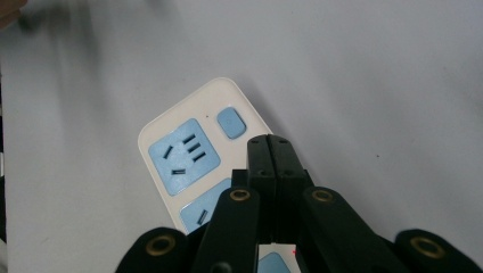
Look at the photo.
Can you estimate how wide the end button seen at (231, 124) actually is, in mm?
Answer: 12 millimetres
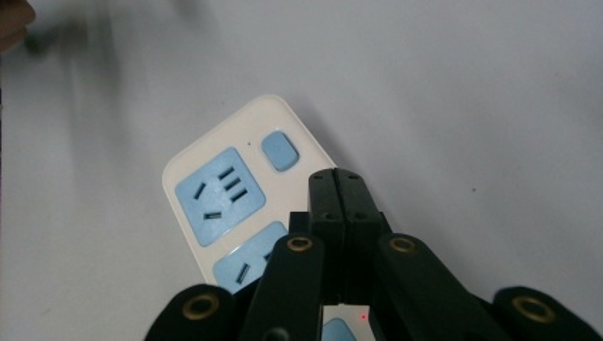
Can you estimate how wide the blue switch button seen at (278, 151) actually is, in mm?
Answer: 12 millimetres
